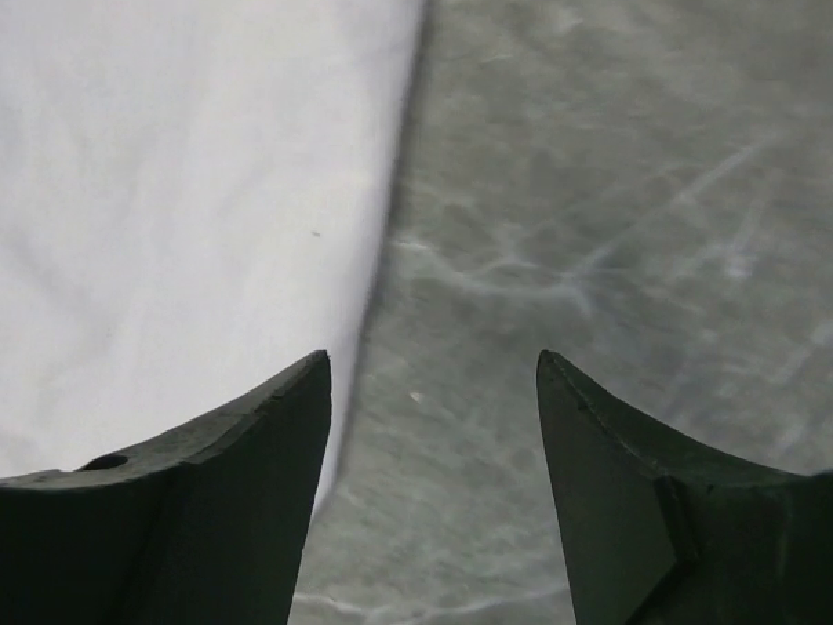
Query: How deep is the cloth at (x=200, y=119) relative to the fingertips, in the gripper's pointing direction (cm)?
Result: 7.5 centimeters.
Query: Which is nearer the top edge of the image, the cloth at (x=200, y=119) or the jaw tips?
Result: The cloth at (x=200, y=119) is closer to the top edge than the jaw tips.
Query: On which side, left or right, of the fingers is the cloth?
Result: Left, that's it.
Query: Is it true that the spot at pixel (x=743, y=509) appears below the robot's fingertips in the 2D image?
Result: Yes.
